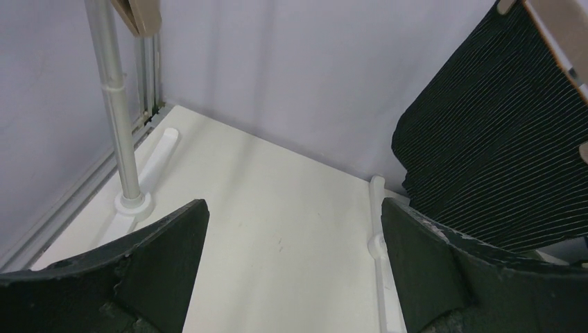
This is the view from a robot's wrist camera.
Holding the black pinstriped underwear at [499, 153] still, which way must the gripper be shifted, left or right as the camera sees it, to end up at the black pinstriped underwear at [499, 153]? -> Right.
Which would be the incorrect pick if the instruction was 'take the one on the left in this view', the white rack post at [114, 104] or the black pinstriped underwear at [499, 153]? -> The black pinstriped underwear.
